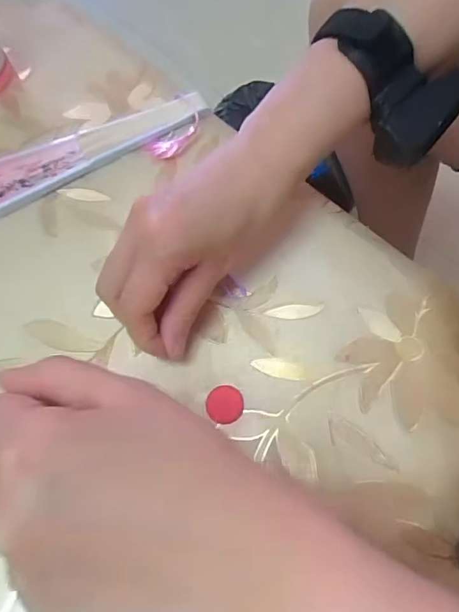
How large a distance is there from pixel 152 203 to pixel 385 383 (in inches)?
6.82

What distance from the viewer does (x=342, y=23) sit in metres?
0.281

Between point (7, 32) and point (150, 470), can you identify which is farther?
point (7, 32)

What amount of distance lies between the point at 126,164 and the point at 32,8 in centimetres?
20.2

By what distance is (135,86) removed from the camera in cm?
40.8

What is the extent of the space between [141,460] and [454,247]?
0.756 meters

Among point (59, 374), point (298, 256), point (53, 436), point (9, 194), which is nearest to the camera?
point (53, 436)

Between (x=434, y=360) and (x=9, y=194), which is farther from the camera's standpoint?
(x=9, y=194)

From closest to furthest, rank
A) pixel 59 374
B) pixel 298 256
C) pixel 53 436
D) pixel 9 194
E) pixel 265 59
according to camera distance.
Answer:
pixel 53 436, pixel 59 374, pixel 298 256, pixel 9 194, pixel 265 59

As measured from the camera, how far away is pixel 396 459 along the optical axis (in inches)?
11.04

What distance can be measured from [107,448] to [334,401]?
0.163 metres

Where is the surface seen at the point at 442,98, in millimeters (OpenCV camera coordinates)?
(136, -133, 296)

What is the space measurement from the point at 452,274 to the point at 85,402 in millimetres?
750

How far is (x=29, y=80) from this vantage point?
17.16 inches

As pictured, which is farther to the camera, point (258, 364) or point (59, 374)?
point (258, 364)

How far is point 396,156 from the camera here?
0.308m

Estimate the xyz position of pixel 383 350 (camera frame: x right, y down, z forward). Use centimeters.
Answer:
(9.7, 2.8, 30.3)

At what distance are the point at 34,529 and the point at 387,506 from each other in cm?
18.9

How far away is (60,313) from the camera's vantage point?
1.126ft

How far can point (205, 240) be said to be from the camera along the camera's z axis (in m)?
0.264

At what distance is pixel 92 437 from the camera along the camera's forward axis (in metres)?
0.174

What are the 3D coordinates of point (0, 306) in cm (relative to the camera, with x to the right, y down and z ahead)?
(-15.6, -0.1, 35.3)

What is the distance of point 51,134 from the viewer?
40.7 centimetres
